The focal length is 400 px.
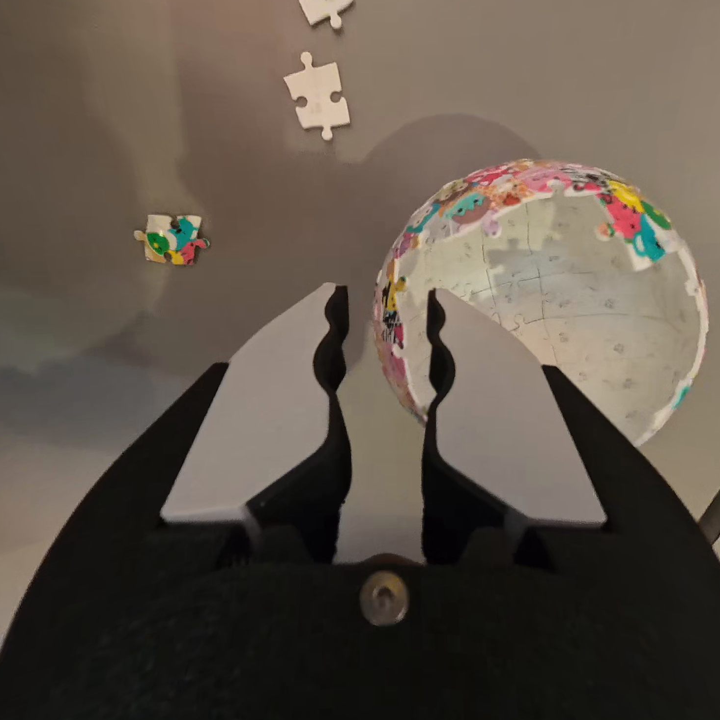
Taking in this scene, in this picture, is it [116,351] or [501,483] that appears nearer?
[501,483]

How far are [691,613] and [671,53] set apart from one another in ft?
0.848

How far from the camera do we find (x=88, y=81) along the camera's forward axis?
0.648 ft

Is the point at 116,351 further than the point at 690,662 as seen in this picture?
Yes

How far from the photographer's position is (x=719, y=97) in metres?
0.186

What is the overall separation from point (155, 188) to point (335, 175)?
0.099 m

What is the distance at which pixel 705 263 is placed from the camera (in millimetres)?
222

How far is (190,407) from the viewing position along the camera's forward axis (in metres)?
0.084

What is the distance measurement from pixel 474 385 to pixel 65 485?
325 millimetres

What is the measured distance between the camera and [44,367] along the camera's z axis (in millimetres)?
265

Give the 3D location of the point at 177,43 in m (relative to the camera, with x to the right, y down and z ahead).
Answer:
(-0.090, -0.158, 0.189)

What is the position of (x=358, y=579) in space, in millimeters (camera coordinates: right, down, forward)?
(0, 28, 54)

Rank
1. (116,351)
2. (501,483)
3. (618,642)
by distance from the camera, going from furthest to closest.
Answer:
1. (116,351)
2. (501,483)
3. (618,642)

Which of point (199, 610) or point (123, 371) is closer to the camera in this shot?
point (199, 610)

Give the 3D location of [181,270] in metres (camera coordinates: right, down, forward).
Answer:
(-0.104, -0.055, 0.236)

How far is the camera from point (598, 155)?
20.1cm

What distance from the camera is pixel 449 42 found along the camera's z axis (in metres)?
0.183

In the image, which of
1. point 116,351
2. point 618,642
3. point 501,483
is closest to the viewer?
point 618,642

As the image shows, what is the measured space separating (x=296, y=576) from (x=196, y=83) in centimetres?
23.3

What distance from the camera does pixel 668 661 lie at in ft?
0.149

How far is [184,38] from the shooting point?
188mm

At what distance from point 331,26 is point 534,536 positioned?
23.2 centimetres

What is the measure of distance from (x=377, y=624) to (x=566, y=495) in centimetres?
3.6
